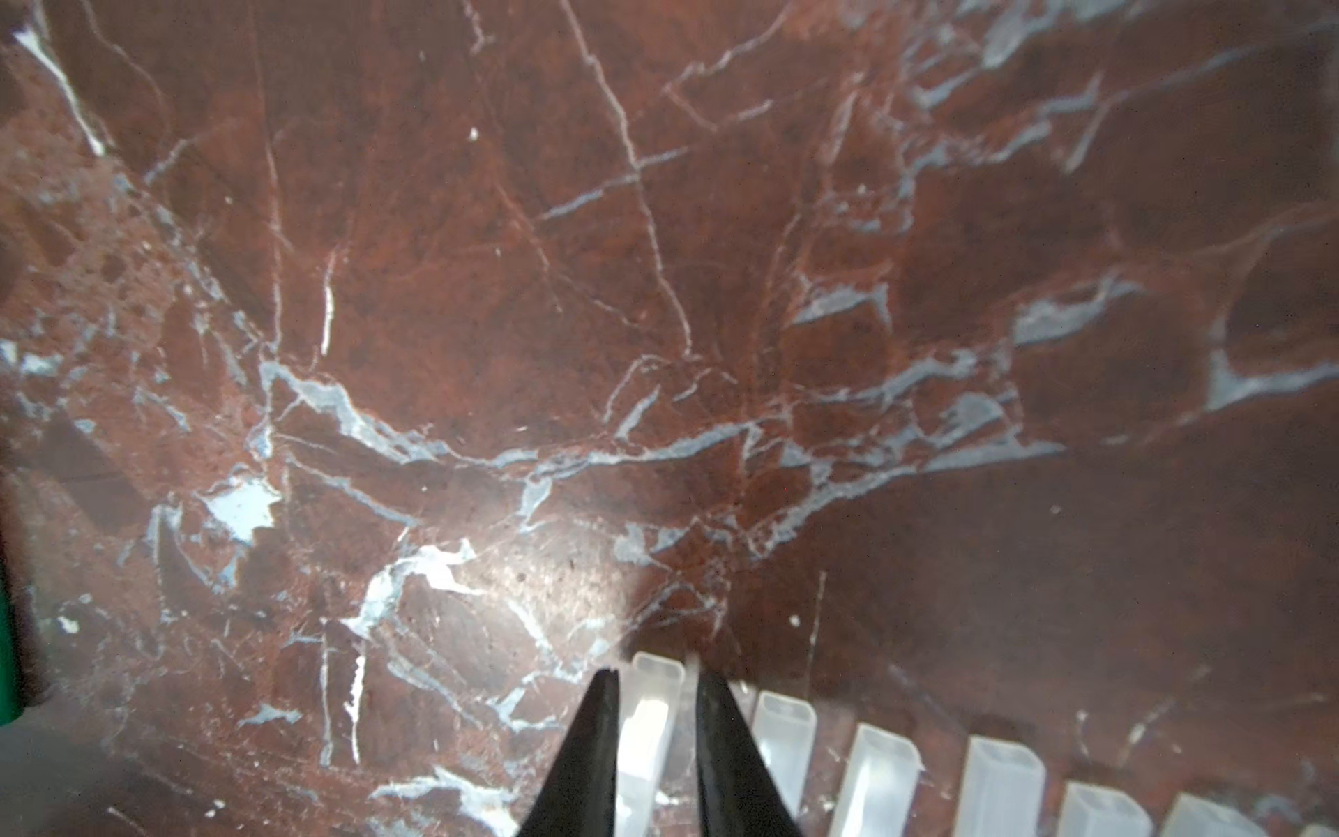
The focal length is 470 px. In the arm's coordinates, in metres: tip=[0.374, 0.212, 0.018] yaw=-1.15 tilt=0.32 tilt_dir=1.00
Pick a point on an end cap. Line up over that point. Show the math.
End cap: at (648, 717)
Where the gripper would land: (661, 664)
Gap right in the image: about -0.003 m
Gap up in the image: about -0.011 m
Image right, in the arm's axes = (cos(yaw), sin(yaw)) = (cos(-1.15), sin(-1.15)) = (0.408, -0.913)
Image up, in the arm's axes = (-sin(yaw), cos(yaw)) = (0.913, 0.408)
Move = gap right * image right + gap up * image up = -0.003 * (0.408, -0.913) + (-0.011) * (0.913, 0.408) = (-0.011, -0.002) m
New position = tip + move = (0.374, 0.212) + (-0.011, -0.002) = (0.363, 0.210) m
Length of the move = sqrt((-0.011)^2 + (-0.002)^2) = 0.011 m
Lined up already (within 0.02 m)? 0.011 < 0.02, so yes
